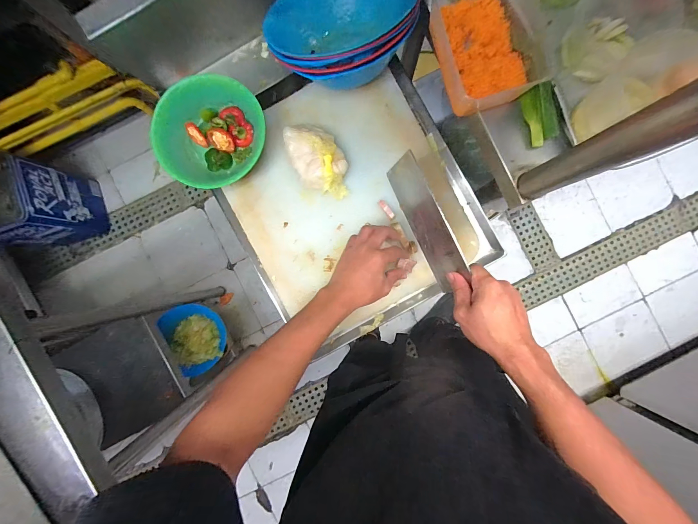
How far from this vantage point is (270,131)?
1.666 feet

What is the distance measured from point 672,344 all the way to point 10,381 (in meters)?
1.970

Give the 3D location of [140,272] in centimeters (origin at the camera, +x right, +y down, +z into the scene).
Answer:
(-81.1, 4.2, 120.1)

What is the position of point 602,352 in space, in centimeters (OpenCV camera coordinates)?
(102.4, 36.5, 125.0)

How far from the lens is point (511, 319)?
350 millimetres

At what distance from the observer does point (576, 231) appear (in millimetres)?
1267

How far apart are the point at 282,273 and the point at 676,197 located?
1.630 m

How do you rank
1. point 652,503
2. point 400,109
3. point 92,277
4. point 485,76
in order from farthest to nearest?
point 92,277 > point 400,109 > point 485,76 > point 652,503

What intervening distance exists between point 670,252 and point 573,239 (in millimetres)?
394

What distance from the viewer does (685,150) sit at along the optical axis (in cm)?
121.8

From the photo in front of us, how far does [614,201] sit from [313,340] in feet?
4.734

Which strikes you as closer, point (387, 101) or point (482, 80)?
point (482, 80)

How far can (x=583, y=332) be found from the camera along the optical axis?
1254mm

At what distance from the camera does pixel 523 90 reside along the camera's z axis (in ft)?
1.354

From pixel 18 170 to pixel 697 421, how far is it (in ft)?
7.192

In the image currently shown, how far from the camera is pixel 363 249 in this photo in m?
0.450

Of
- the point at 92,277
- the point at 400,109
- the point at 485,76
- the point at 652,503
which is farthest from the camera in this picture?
the point at 92,277

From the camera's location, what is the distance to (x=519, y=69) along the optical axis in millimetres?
407

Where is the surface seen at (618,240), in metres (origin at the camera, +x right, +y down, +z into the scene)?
(1.094, -0.088, 1.254)

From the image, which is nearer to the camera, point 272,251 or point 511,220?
point 272,251

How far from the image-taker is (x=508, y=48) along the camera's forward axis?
41.8 cm

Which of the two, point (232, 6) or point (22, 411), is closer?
point (22, 411)

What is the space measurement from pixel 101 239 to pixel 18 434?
3.387 feet
